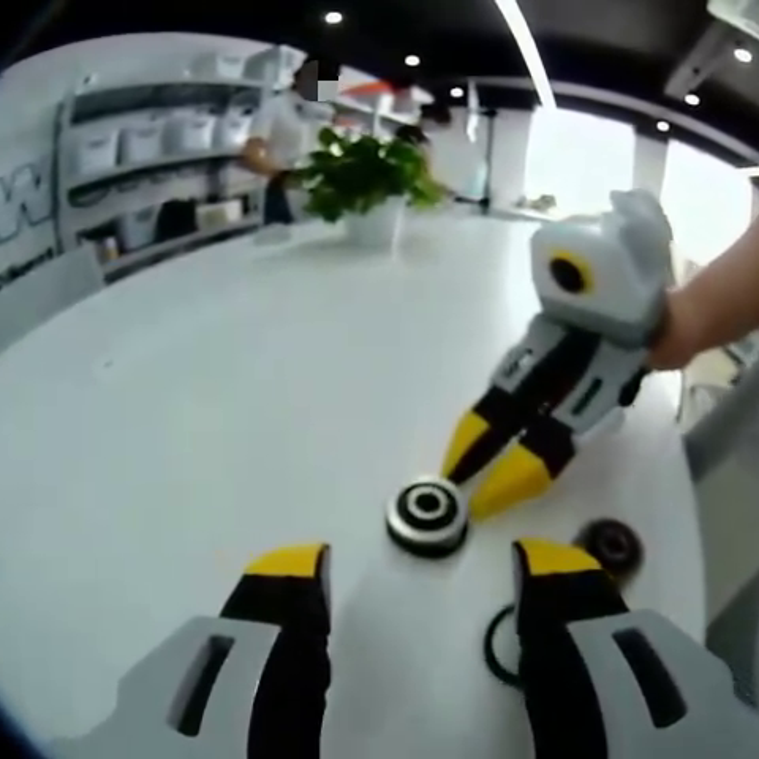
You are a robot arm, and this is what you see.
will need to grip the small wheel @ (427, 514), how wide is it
3.9 cm
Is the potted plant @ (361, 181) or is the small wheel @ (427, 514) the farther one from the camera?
The potted plant
